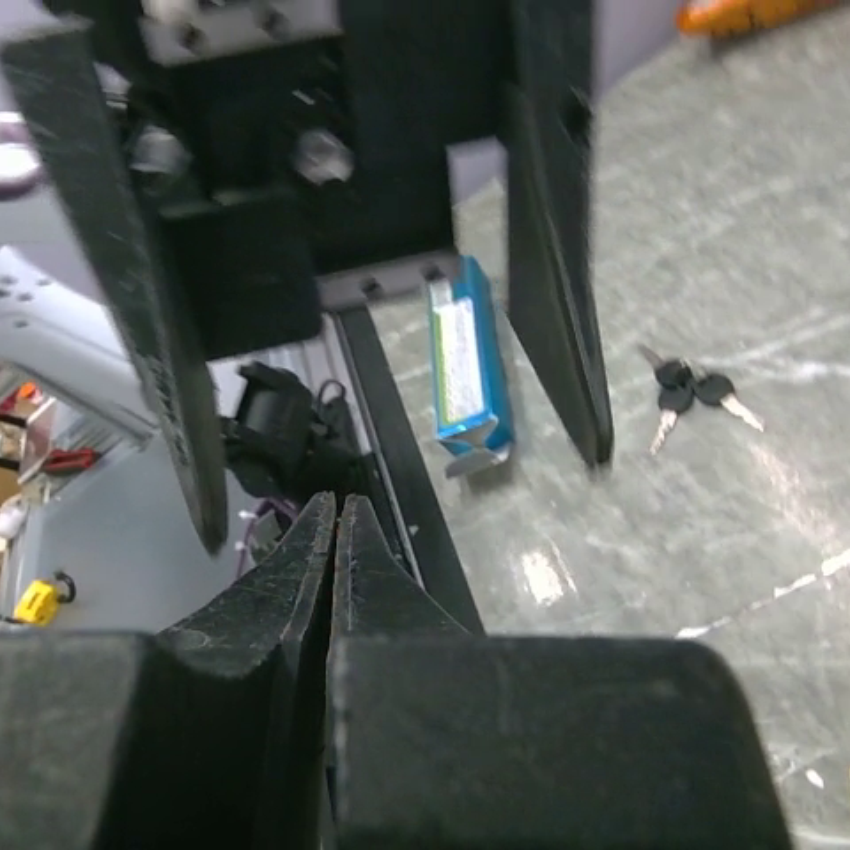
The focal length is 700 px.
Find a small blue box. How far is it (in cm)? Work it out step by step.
Pixel: (470, 385)
Edge pixels: (433, 369), (502, 363)
Span in pixels = √((502 - 433)² + (369 - 363)²) = 69 px
Physical span ≈ 5.6 cm
Distance from the camera = focal length × physical span / span in pixels = 700 × 5.6 / 69 = 56.8 cm
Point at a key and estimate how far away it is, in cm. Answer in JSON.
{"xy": [714, 390], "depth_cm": 45.9}
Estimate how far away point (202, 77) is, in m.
0.175
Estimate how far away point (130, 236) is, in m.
0.162
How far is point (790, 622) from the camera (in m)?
0.370
